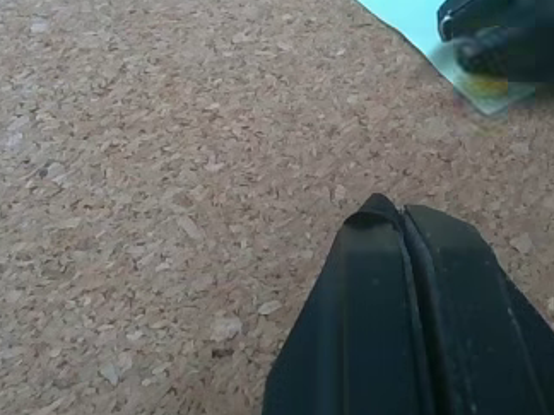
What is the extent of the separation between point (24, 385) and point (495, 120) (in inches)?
3.47

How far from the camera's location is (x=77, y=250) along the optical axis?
108mm

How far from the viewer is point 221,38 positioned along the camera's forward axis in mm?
139

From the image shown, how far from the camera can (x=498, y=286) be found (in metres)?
0.076

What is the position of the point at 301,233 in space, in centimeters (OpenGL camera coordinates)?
(0.4, -0.4, -10.7)

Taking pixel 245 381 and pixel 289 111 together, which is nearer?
pixel 245 381

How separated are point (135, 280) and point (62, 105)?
44 millimetres

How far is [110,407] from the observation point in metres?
0.092

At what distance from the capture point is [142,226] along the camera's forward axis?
0.110 m

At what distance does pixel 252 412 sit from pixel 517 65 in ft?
0.241

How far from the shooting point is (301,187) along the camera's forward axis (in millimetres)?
114

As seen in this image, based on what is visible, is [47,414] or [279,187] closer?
[47,414]

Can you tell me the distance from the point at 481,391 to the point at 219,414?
4.0cm

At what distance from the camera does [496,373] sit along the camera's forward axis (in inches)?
2.51

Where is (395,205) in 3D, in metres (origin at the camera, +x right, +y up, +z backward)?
(0.020, 0.000, -0.109)

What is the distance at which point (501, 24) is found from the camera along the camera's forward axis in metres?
0.113

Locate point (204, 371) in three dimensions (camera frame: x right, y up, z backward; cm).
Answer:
(-1.0, -2.2, -9.4)

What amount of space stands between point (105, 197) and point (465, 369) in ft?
0.232

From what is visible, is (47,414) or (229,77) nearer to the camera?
(47,414)

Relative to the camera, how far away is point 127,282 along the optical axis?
10.3cm
